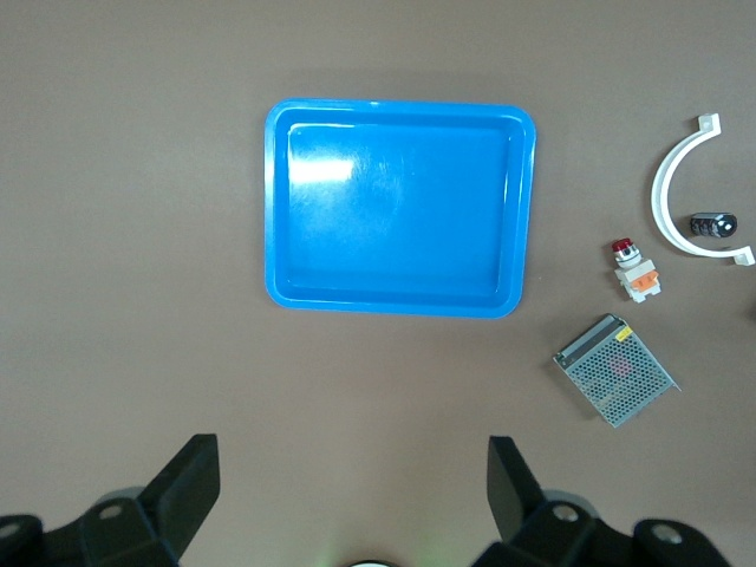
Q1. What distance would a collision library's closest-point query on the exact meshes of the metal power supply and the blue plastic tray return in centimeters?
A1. Approx. 10 cm.

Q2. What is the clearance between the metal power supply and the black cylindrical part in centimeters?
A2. Approx. 14 cm.

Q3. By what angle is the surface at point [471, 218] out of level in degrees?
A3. Approx. 0 degrees.

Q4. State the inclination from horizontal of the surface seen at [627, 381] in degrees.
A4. Approx. 8 degrees.

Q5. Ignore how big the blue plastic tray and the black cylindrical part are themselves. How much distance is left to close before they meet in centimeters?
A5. Approx. 21 cm.

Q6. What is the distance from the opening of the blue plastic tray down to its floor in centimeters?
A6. Approx. 3 cm.

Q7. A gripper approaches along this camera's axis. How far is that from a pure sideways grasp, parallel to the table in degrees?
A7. Approx. 80 degrees.

